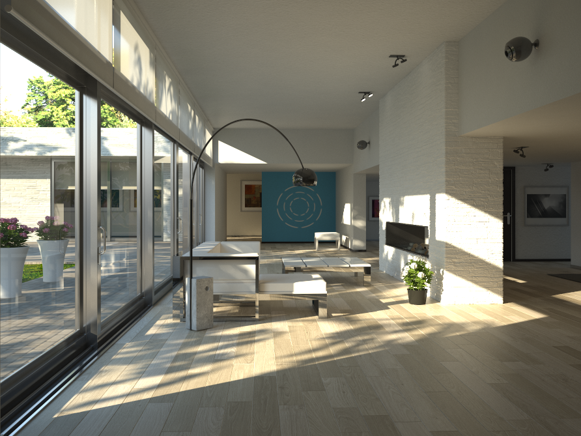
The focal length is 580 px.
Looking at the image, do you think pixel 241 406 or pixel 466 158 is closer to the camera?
pixel 241 406

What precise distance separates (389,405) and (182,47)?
5140mm

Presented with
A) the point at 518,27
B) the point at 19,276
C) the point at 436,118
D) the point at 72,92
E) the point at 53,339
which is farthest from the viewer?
the point at 436,118

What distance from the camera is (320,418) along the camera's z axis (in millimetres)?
3125

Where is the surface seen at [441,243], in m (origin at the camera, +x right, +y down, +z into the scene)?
(1.78, 0.30, 6.77)

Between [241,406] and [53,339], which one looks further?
[53,339]

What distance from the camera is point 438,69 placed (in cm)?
688

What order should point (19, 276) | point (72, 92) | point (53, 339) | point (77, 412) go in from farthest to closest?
1. point (72, 92)
2. point (53, 339)
3. point (19, 276)
4. point (77, 412)

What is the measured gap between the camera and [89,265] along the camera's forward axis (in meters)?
4.69

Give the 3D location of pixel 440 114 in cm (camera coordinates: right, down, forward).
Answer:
(178, -123, 679)

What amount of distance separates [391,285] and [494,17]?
13.3ft

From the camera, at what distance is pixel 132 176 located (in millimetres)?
6131

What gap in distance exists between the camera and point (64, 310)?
4300 millimetres

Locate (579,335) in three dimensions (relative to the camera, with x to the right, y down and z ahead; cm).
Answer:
(255, 103, 509)

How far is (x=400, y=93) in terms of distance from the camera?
28.8ft

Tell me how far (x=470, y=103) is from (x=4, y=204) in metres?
4.81

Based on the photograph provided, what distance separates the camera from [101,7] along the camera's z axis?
4.36 metres

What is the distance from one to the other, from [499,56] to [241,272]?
328 cm

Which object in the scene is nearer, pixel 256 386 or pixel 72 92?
pixel 256 386

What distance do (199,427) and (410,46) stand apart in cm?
532

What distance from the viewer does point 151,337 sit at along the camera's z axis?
503cm

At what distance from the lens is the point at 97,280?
15.4ft

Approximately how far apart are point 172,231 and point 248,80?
2550 millimetres
